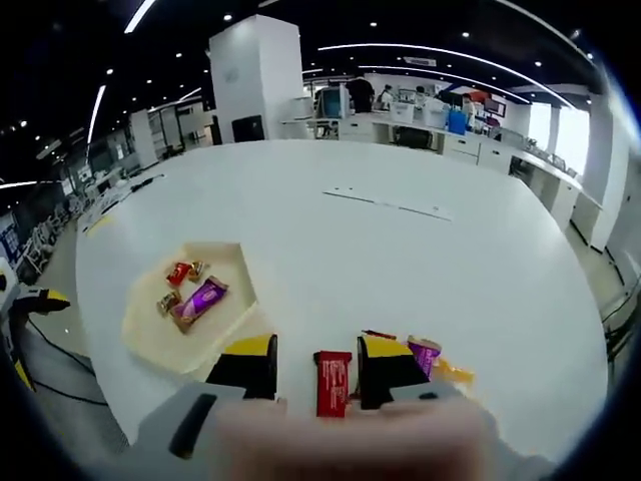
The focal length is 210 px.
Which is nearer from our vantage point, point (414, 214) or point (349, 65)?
point (414, 214)

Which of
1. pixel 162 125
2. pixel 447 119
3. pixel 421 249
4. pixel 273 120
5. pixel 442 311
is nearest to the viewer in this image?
pixel 442 311

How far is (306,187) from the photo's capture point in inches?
19.78

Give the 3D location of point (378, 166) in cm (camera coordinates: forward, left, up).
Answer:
(61.2, -18.7, 23.9)

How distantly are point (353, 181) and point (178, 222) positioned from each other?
1.454 feet

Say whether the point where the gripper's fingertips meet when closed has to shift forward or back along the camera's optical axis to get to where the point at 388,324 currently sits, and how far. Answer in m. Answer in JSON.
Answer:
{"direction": "forward", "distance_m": 0.080}

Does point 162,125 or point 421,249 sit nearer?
point 421,249

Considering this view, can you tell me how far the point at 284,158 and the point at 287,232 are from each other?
1.665 ft

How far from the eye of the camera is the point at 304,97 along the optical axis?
2174 millimetres

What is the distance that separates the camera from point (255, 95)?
2270 mm

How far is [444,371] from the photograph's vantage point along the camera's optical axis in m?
0.141

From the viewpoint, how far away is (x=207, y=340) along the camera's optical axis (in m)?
0.196

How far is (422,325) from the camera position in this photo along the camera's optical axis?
0.200m

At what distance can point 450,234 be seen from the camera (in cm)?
32.1

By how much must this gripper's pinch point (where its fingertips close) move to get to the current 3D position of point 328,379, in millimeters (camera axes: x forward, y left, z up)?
(29, 3, -63)

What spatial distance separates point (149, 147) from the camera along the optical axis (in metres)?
4.365

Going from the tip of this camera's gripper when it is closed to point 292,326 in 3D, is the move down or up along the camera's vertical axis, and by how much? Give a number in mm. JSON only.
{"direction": "down", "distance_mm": 34}

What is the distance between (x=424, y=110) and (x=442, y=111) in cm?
20.3

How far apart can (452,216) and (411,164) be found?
341 mm

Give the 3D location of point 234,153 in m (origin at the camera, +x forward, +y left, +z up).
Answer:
(0.971, 0.431, 0.465)

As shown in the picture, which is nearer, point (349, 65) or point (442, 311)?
point (442, 311)

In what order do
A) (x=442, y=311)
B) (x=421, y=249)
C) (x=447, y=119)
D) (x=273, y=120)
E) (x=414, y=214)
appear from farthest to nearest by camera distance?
(x=273, y=120) → (x=447, y=119) → (x=414, y=214) → (x=421, y=249) → (x=442, y=311)

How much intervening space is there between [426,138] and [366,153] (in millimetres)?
2582

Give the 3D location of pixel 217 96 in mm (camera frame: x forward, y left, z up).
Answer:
(2468, 1575, 2310)

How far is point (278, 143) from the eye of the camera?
1.036 m

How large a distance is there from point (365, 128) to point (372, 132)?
0.289 feet

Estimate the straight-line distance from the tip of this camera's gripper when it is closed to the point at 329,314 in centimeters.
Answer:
10.1
